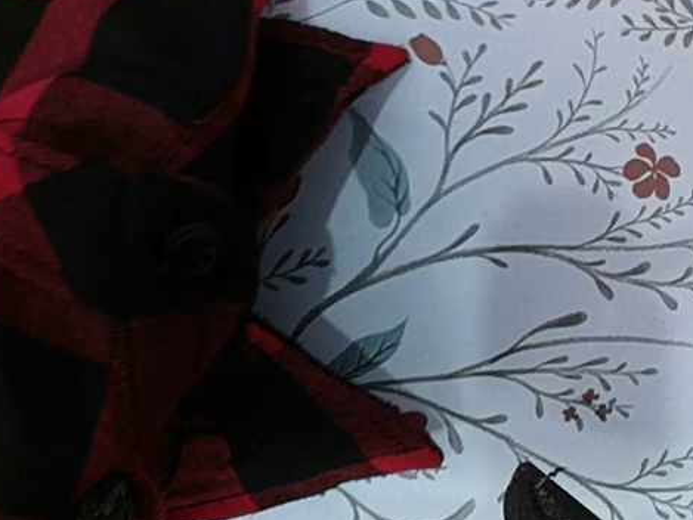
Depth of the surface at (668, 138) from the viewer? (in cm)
In this image, the depth of the surface at (668, 138) is roughly 10.5 centimetres.
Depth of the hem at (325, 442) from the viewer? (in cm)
In this image, the depth of the hem at (325, 442) is roughly 11.7 centimetres.
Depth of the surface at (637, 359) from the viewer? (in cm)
In this image, the depth of the surface at (637, 359) is roughly 10.9 centimetres.
